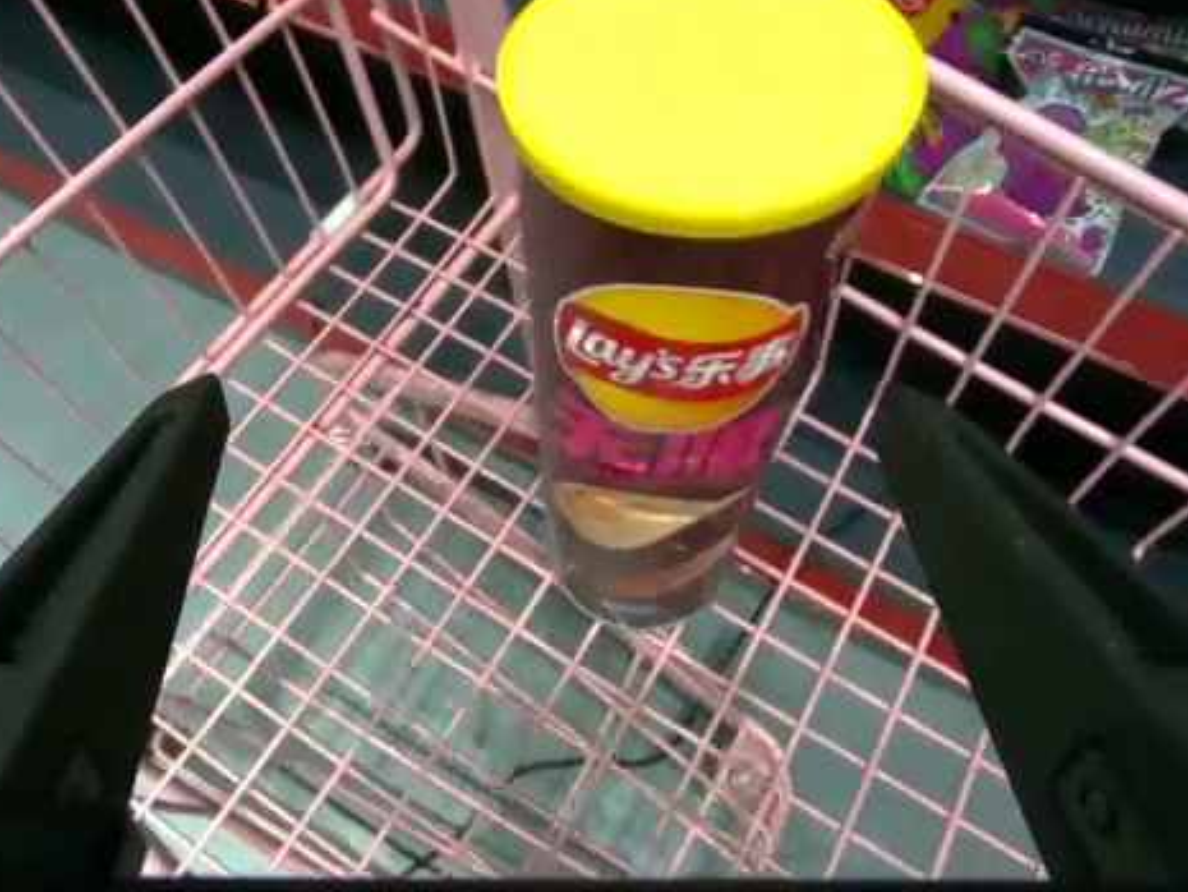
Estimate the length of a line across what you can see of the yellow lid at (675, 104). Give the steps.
Physical size: about 6.6 cm
Edges: (502, 104), (921, 104)
Apparent size = 921 - 502 = 419 px
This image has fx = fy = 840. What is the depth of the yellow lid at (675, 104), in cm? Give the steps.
Depth = focal length * physical size / apparent size = 840 * 6.6 / 419 = 13.2 cm
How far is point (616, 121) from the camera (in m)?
0.135
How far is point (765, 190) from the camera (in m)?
0.127
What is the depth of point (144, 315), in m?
1.058
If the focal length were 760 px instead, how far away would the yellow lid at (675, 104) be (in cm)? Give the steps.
Depth = focal length * physical size / apparent size = 760 * 6.6 / 419 = 12.0 cm
